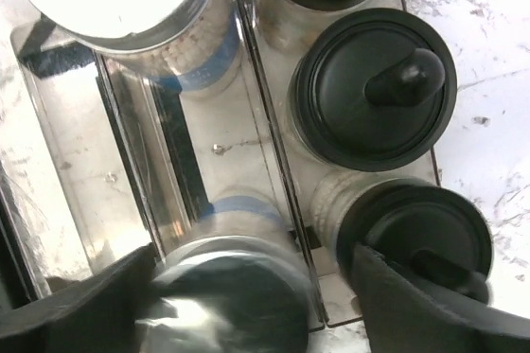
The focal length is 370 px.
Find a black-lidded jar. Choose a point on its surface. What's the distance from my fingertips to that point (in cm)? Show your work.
Where the fingertips would meet: at (253, 256), depth ≈ 14.9 cm
Black-lidded jar: at (370, 104), depth ≈ 13.9 cm
Forward = object depth − fingertip depth = 13.9 − 14.9 = -1.0 cm
Right of the fingertips ≈ 4.4 cm
Down from the fingertips ≈ -5.9 cm
Straight-line distance = √(forward² + right² + down²) = √((-1.0)² + 4.4² + (-5.9)²) = 7.4 cm
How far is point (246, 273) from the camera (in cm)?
11.9
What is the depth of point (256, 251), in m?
0.122
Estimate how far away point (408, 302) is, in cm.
9.8
